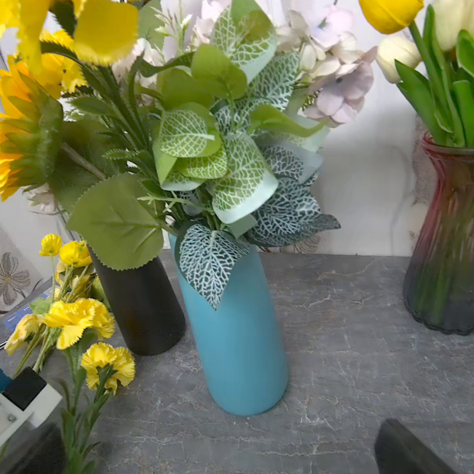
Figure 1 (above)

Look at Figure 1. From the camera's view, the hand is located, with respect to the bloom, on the right.
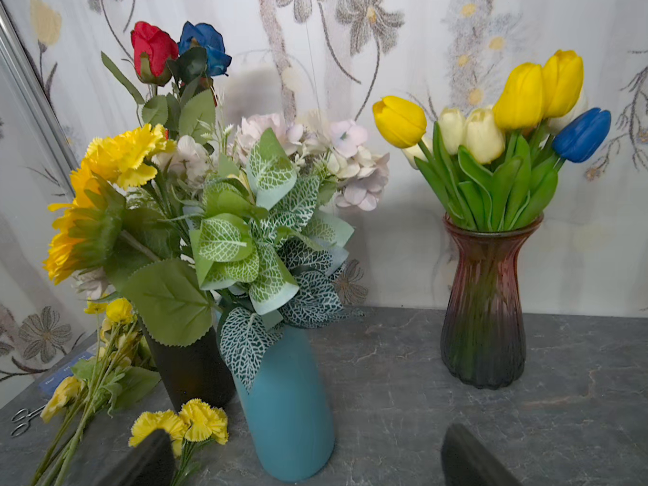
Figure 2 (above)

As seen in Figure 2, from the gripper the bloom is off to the right.
